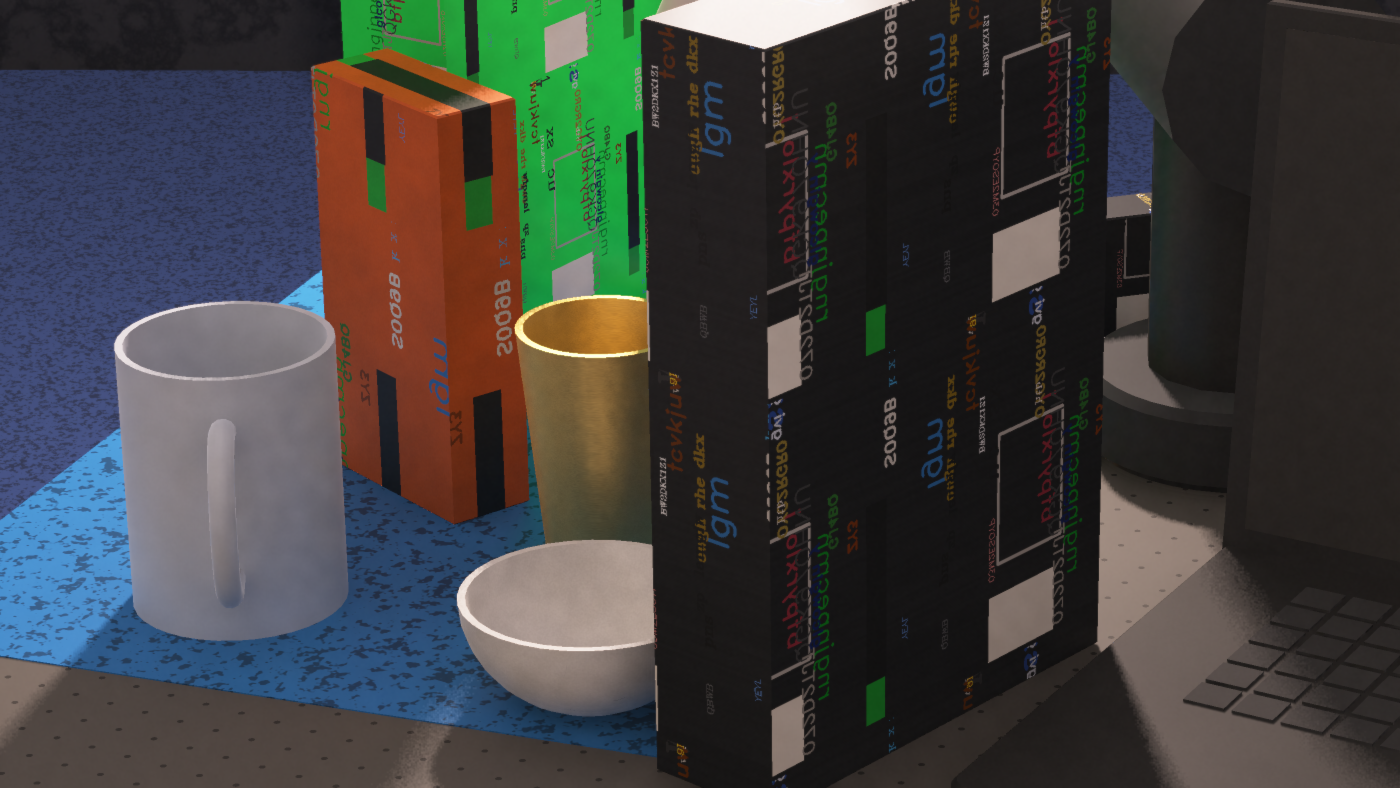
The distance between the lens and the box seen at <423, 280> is 1.65 meters.
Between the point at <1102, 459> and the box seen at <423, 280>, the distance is 0.30 meters.
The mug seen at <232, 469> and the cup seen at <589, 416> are 0.15 meters apart.
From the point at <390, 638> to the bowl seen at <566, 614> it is 0.07 meters.
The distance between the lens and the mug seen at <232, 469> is 1.52 meters.
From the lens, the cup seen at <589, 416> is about 1.59 meters away.
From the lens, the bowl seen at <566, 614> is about 1.56 meters away.
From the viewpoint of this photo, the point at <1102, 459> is 1.73 meters away.
